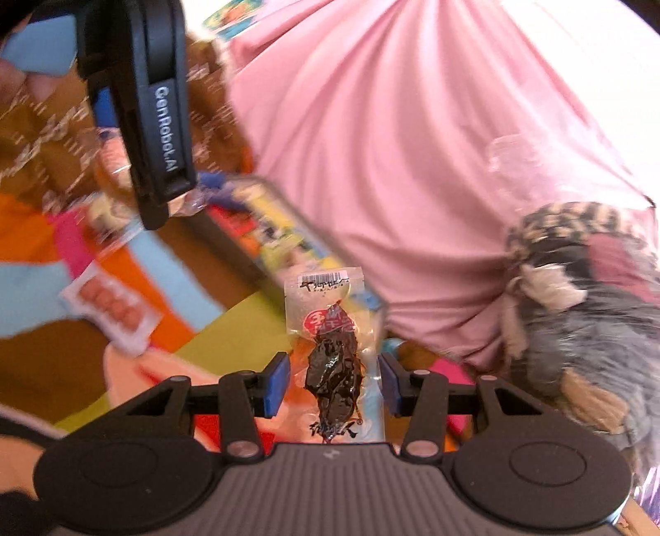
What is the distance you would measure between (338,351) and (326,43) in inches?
26.87

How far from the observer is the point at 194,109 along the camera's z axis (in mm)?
388

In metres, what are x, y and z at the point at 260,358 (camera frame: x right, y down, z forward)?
(-0.073, 0.072, 0.295)

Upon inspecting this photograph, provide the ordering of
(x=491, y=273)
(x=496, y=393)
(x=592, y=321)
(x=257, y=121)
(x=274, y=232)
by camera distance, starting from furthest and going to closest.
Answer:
1. (x=491, y=273)
2. (x=257, y=121)
3. (x=274, y=232)
4. (x=592, y=321)
5. (x=496, y=393)

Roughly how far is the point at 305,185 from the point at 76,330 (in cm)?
49.3

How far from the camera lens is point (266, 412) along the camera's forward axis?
0.094m

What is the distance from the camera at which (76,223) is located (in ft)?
0.705

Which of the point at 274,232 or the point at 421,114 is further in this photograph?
the point at 421,114

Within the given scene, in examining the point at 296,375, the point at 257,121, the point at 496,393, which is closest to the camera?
the point at 496,393

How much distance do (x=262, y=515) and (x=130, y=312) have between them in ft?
0.792

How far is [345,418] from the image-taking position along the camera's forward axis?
0.121 m

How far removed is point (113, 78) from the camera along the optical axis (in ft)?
0.229

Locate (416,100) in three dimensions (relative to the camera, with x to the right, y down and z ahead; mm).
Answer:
(178, -401, 556)

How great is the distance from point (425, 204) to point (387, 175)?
0.099 meters

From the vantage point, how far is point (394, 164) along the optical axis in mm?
585

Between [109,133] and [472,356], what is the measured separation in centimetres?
65.8

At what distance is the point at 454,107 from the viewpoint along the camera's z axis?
0.580m

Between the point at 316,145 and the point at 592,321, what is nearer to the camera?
the point at 592,321

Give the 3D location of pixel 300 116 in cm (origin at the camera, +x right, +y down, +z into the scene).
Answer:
(-6.6, -34.5, 55.1)

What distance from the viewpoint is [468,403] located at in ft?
0.280

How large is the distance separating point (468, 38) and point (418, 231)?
53.6 cm

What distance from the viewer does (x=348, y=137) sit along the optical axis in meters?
0.575
